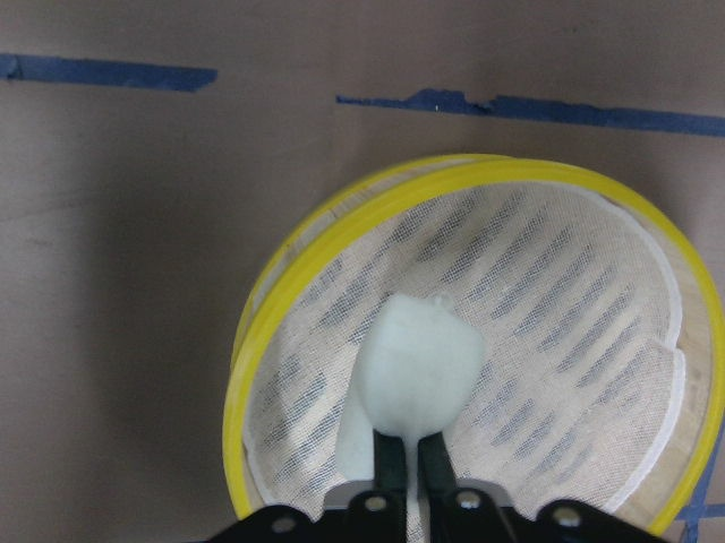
Give the lateral move that would center the gripper on the point at column 419, row 362. Measured sideways from the fingers, the position of the point at column 419, row 362 is 0.3cm right.
For the point at column 419, row 362, give the up-or-down offset from the gripper's boresight in the wrist image. The tool-frame vertical offset from the gripper line to the point at column 419, row 362 comes out to 3.3cm up.
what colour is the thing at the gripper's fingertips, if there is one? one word white
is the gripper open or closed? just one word closed
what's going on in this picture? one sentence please a black gripper has a soft-looking white object over a round, yellow-rimmed container with a pale mesh cloth in it, on a brownish surface with strips of blue tape.
